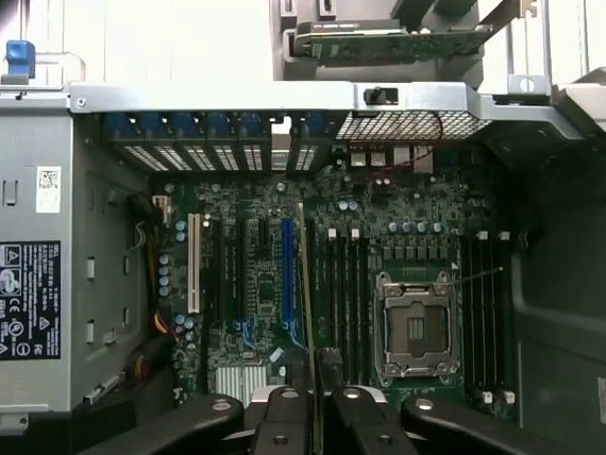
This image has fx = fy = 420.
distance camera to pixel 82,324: 24.1 centimetres
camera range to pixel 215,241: 37.1 centimetres
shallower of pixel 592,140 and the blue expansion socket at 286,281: pixel 592,140
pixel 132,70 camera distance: 39.8 centimetres
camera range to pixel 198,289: 35.9 centimetres
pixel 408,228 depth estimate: 38.3 centimetres
